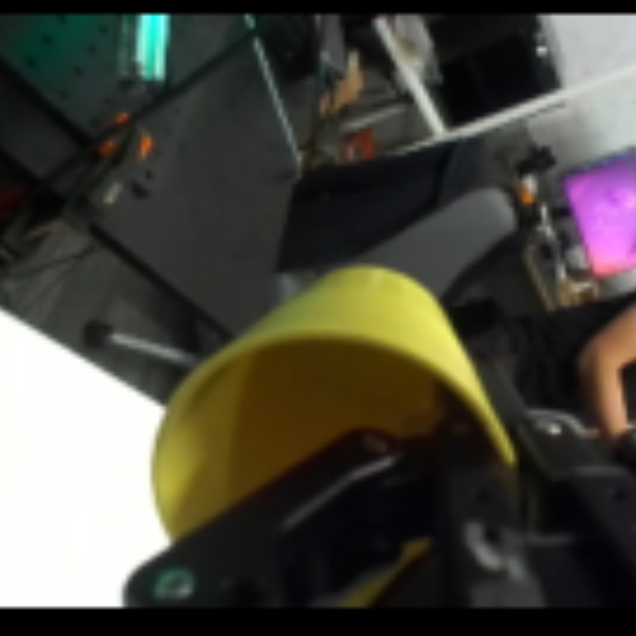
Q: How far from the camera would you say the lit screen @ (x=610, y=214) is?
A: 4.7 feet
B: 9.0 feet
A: B
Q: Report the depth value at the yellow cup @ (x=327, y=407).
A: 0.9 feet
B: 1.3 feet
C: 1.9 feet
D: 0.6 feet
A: D
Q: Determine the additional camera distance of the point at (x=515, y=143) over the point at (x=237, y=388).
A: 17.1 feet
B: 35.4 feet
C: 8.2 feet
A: C
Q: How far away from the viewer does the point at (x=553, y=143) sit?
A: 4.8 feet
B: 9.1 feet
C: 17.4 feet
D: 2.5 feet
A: B
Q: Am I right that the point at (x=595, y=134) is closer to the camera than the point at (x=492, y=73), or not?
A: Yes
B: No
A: B
